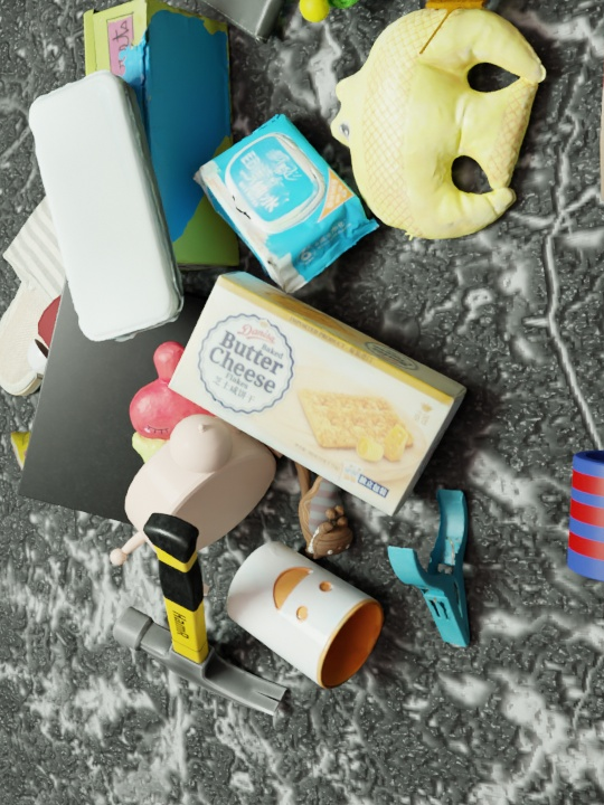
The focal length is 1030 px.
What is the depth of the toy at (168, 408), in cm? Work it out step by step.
Edges: (174, 341), (145, 461)
Actual span ≈ 10.9 cm
Span in pixels = √((174 − 145)² + (461 − 341)²) = 123 px
Depth = focal length × actual span / span in pixels = 1030 × 10.9 / 123 = 91.3 cm
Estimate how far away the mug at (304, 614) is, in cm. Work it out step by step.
Edges: (236, 572), (368, 656)
Actual span ≈ 13.0 cm
Span in pixels = √((368 − 236)² + (656 − 572)²) = 156 px
Depth = focal length × actual span / span in pixels = 1030 × 13.0 / 156 = 85.8 cm
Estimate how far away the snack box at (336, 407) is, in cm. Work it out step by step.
Edges: (197, 319), (432, 452)
Actual span ≈ 21.2 cm
Span in pixels = √((432 − 197)² + (452 − 319)²) = 270 px
Depth = focal length × actual span / span in pixels = 1030 × 21.2 / 270 = 80.9 cm
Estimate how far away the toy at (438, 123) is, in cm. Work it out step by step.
Edges: (437, 8), (437, 239)
Actual span ≈ 17.1 cm
Span in pixels = 239 − 8 = 231 px
Depth = focal length × actual span / span in pixels = 1030 × 17.1 / 231 = 76.2 cm
